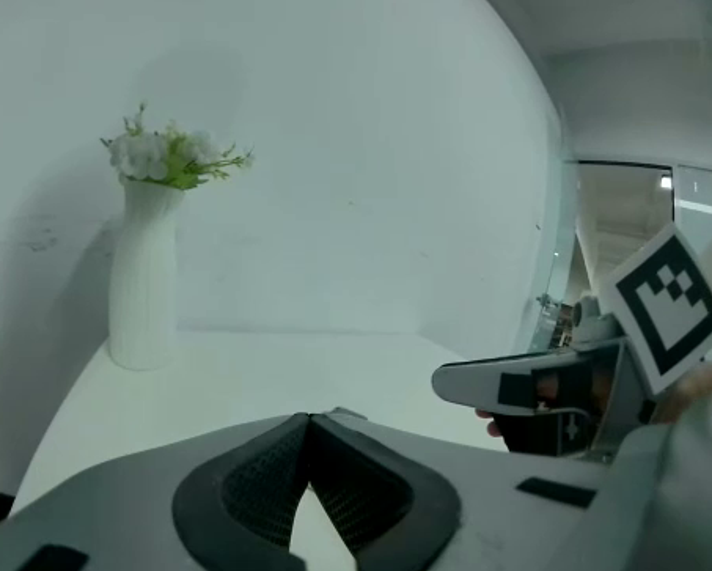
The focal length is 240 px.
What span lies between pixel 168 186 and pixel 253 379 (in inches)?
10.86

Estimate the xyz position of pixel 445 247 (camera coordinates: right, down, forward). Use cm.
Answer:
(29.0, -12.2, 76.5)

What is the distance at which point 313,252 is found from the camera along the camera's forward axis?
19.72 inches

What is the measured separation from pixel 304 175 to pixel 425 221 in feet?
1.260

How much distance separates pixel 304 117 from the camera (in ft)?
1.405

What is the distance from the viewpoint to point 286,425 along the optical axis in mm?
87

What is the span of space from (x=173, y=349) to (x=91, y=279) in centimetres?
21.7

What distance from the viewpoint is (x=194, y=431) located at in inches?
7.09

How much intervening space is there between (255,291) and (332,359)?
0.664ft

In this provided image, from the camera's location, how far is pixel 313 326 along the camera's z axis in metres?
0.535

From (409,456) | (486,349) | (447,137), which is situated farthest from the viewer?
(486,349)

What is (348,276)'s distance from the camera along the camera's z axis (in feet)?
1.851

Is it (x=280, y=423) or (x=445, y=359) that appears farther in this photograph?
(x=445, y=359)

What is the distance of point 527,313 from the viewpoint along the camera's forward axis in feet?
4.599

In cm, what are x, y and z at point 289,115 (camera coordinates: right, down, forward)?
(-11.9, -34.5, 41.0)

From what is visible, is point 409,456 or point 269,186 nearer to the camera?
point 409,456

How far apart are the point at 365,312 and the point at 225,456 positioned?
56.4 centimetres

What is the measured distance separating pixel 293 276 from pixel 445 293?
0.552 metres

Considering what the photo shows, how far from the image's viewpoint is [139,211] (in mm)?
191

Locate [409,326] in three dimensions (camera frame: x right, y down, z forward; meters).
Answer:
(0.167, 0.125, 0.735)

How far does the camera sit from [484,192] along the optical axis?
33.99 inches

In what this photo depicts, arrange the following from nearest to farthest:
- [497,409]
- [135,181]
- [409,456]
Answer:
[409,456], [497,409], [135,181]

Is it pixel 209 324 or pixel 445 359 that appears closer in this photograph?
pixel 209 324
